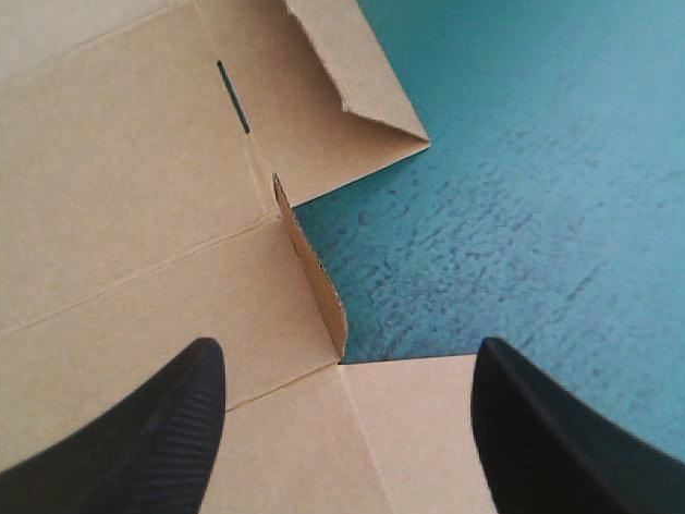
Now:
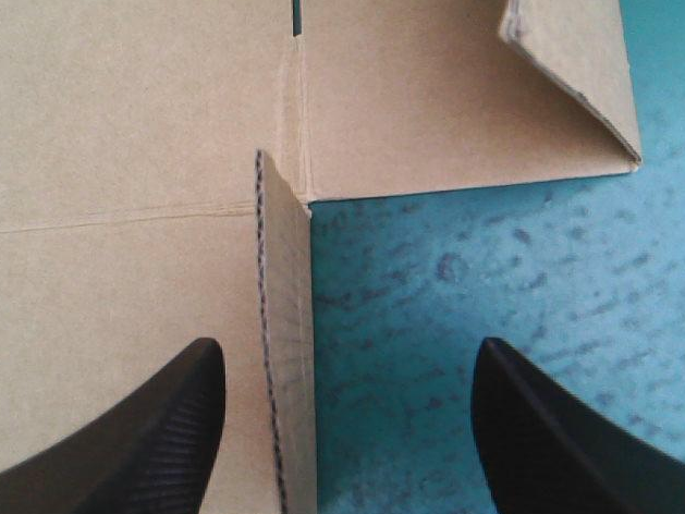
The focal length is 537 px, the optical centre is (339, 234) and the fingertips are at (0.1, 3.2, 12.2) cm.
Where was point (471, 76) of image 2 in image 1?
[341, 128]
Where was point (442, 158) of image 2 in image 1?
[342, 168]
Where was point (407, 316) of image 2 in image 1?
[352, 248]
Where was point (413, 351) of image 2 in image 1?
[361, 263]
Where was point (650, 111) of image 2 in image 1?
[427, 117]
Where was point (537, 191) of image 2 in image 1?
[391, 169]
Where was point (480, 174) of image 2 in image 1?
[363, 170]
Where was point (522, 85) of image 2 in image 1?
[364, 125]
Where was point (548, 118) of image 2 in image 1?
[382, 136]
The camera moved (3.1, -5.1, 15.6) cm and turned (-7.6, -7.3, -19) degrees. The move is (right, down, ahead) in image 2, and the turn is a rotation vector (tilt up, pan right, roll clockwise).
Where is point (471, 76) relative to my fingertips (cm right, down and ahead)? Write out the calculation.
In image 1: (341, 128)
Lens distortion: small, but the shift is too small to rely on once the turn is undone
Depth: about 17.8 cm
Right of the camera = (x - centre x) * depth / focal length = (471 - 339) * 17.8 / 537 = 4.4 cm
Down from the camera = (y - centre y) * depth / focal length = (76 - 234) * 17.8 / 537 = -5.2 cm
Offset = (right, down, depth) - fingertips = (4.4, -5.2, 17.8) - (0.1, 3.2, 12.2) = (4.3, -8.4, 5.6) cm
Is that point where the fingertips would close? no
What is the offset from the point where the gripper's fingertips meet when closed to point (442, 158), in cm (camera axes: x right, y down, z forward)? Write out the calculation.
In image 1: (342, 168)
Lens distortion: small
Without the rotation = (342, 168) rotated by (7.6, 7.3, 19) degrees = (445, 110)
Shift in y = 110 - 158 = -48 px
Pixels from centre = 110 - 234 = -124 px
Depth = (focal length * move down - pixels from centre * move ahead) / shift = (537 * (-5.1) - (-124) * 15.6) / (-48) = (-2738.7 - (-1934.4)) / (-48) = -804.3 / (-48) = 16.8 cm
Right of the camera = (x - centre x) * depth / focal length = (442 - 339) * 16.8 / 537 = 3.2 cm
Down from the camera = (y - centre y) * depth / focal length = (158 - 234) * 16.8 / 537 = -2.4 cm
Offset = (right, down, depth) - fingertips = (3.2, -2.4, 16.8) - (0.1, 3.2, 12.2) = (3.1, -5.6, 4.6) cm
Is that point where the fingertips would close? no
